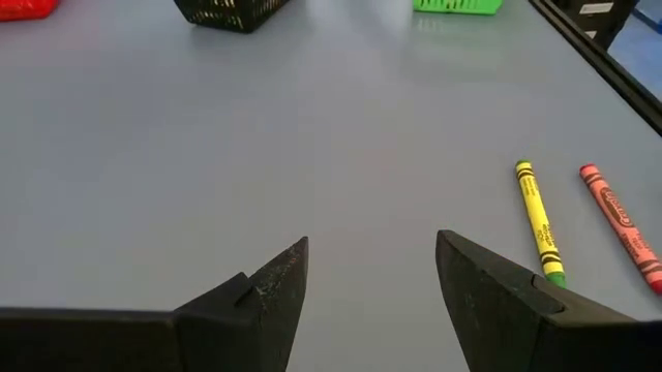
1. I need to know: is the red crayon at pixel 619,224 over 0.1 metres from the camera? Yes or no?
yes
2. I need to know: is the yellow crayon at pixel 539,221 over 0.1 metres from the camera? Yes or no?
yes
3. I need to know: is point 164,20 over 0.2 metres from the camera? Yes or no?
yes
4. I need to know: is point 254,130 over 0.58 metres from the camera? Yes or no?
no
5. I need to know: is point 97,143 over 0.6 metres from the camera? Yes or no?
no
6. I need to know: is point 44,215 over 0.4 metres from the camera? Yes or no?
no
